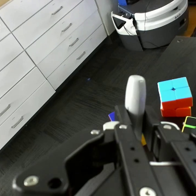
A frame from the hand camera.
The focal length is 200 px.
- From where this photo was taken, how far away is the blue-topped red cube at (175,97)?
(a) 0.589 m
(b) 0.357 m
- (b)
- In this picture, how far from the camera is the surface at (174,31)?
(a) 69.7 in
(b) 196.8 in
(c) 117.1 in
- (a)
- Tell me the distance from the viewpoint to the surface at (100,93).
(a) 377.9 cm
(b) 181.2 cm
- (b)
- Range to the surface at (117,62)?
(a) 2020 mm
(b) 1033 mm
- (a)
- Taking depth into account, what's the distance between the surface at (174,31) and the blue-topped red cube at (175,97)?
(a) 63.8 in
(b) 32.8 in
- (a)
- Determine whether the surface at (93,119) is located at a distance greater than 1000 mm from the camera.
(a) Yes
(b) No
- (a)
